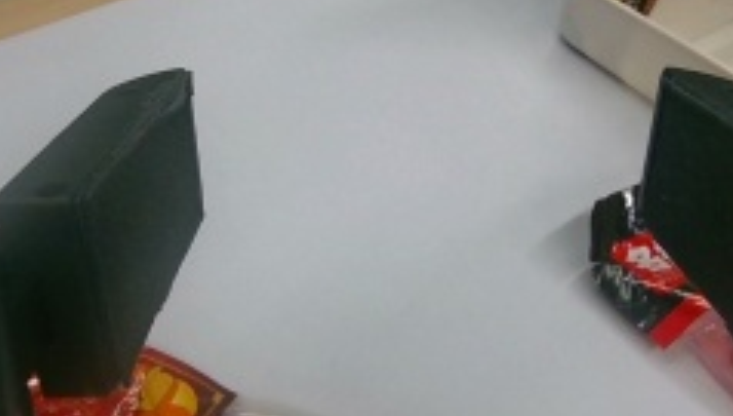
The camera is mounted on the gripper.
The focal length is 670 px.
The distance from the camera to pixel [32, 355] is 7.6 centimeters.
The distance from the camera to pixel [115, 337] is 7.9 centimeters.
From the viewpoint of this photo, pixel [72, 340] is 7.7 centimeters away.
